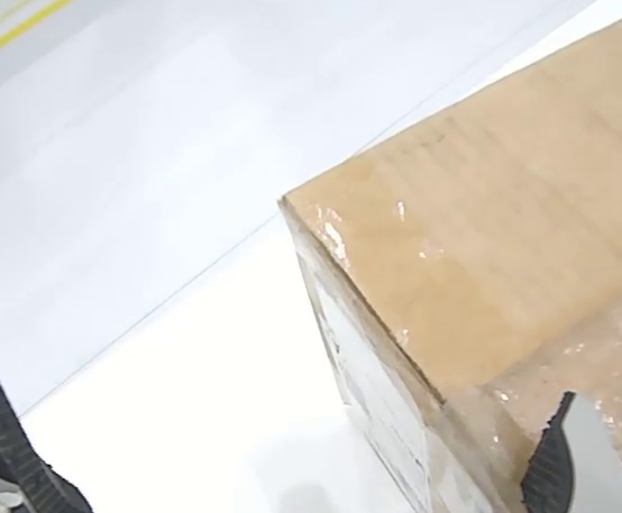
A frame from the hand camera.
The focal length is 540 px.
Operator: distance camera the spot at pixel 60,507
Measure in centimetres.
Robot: 8.9 centimetres from the camera.
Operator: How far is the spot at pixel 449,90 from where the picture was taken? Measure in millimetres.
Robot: Looks like 1517 millimetres.
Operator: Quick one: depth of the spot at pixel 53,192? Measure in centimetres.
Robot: Estimated at 163.3 centimetres.
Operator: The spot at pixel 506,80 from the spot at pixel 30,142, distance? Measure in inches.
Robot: I get 75.9 inches.
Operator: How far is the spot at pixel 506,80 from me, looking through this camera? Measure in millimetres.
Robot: 214 millimetres, roughly.
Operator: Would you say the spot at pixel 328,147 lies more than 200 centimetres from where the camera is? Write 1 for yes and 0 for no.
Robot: 0
